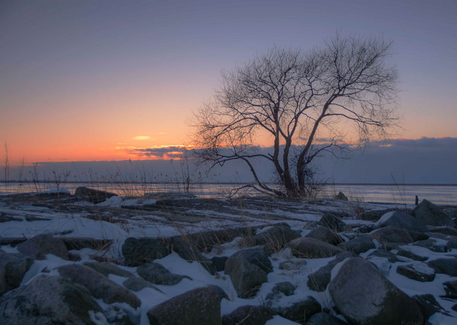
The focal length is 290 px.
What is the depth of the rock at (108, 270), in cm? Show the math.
Endpoints: (83, 263), (133, 274)
Physical span ≈ 37.9 cm
Span in the image = √((133 - 83)² + (274 - 263)²) = 51 px
Distance = focal length × physical span / span in the image = 290 × 37.9 / 51 = 215.5 cm
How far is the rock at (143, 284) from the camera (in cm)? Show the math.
Endpoints: (123, 281), (163, 292)
Physical span ≈ 28.7 cm
Span in the image = √((163 - 123)² + (292 - 281)²) = 41 px
Distance = focal length × physical span / span in the image = 290 × 28.7 / 41 = 203.0 cm
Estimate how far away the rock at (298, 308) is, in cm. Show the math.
Endpoints: (277, 314), (316, 300)
Physical span ≈ 29.6 cm
Span in the image = √((316 - 277)² + (314 - 300)²) = 41 px
Distance = focal length × physical span / span in the image = 290 × 29.6 / 41 = 209.4 cm
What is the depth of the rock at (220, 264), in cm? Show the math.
Endpoints: (211, 259), (227, 259)
Physical span ≈ 16.0 cm
Span in the image = 227 - 211 = 16 px
Distance = focal length × physical span / span in the image = 290 × 16.0 / 16 = 290.0 cm
